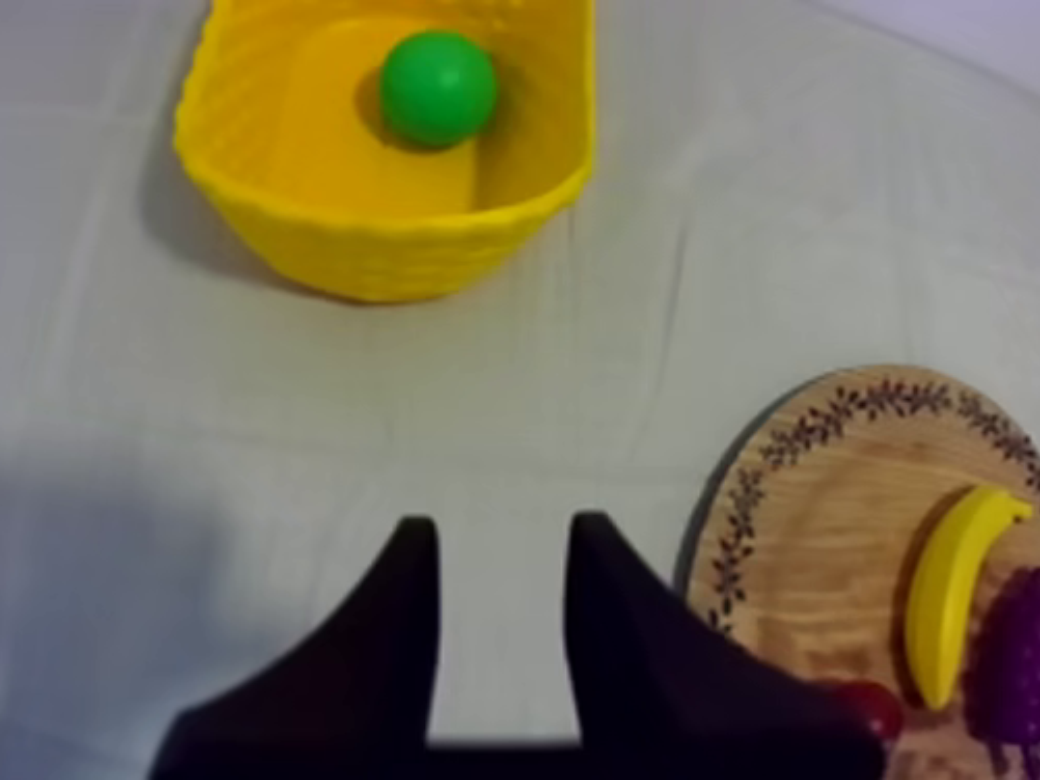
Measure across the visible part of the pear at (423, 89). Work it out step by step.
Real size ≈ 6.7 cm
Opposite edges: (378, 89), (497, 89)
Size in the image = 497 - 378 = 119 px
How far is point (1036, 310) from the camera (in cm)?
53.2
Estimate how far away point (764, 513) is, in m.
0.440
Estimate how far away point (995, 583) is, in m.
0.452
